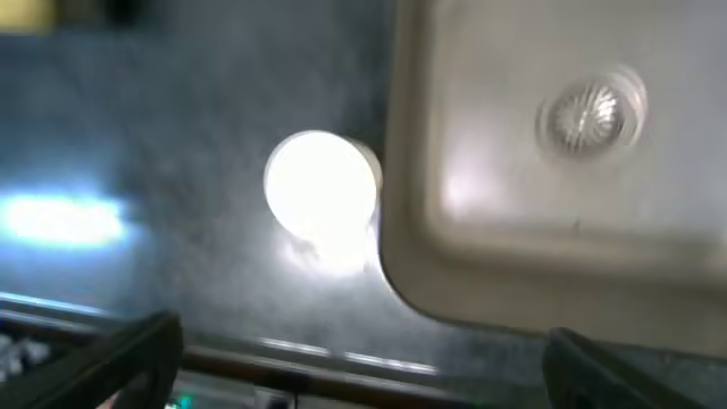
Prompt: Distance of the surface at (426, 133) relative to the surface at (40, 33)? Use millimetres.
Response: 440 millimetres.

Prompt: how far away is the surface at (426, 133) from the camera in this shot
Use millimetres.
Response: 335 millimetres.

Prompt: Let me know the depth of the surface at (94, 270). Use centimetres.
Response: 44.5 centimetres.

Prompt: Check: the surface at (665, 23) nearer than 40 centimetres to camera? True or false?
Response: True.

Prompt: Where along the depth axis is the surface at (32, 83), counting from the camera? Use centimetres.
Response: 42.1 centimetres.

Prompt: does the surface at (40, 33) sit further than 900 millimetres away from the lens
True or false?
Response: False.

